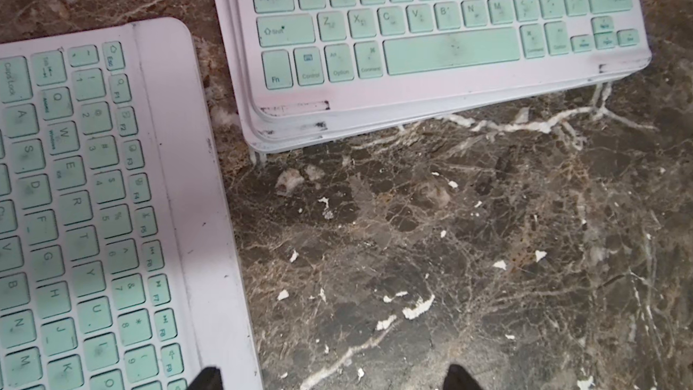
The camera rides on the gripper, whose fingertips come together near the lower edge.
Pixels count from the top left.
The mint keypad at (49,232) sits 17.7 cm from the camera.
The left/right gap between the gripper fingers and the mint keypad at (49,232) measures 13.9 cm to the left.
